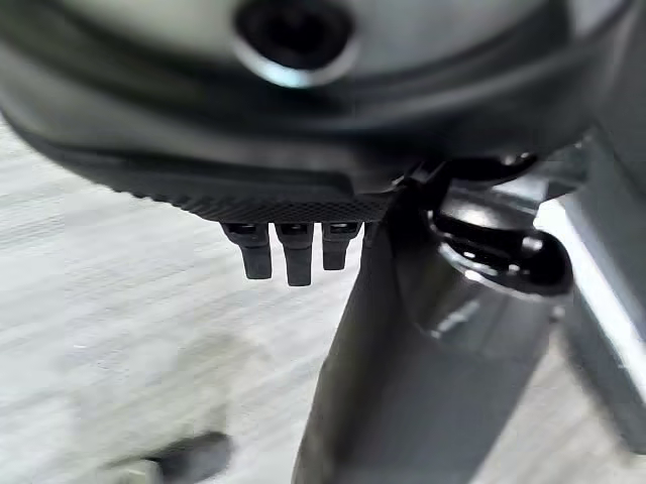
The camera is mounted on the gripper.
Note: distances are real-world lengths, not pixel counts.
Q1. Checking: how far is the spot at pixel (267, 381) from the spot at pixel (573, 26)? No need to be exact. Answer in a sentence.
A1. The spot at pixel (267, 381) and the spot at pixel (573, 26) sit about 637 millimeters from each other.

Q2. please estimate depth for the spot at pixel (274, 406)
No need to be exact. Answer in a sentence.
A2. Relative to the camera, the spot at pixel (274, 406) sits at a depth of 580 millimeters.

Q3. Figure out the depth difference between the spot at pixel (88, 466) and the closer spot at pixel (464, 241)
No need to be exact. Answer in a sentence.
A3. From the viewpoint, the spot at pixel (88, 466) is farther than the spot at pixel (464, 241) by approximately 434 millimeters.

Q4. Would the spot at pixel (198, 316) be farther from the viewpoint than the spot at pixel (573, 26)? (Y/N)
A4. Y

Q5. Please tell me the depth of the spot at pixel (240, 285) as seen from the camera. No need to be exact. Answer in a sentence.
A5. The image puts the spot at pixel (240, 285) at a depth of 633 millimeters.

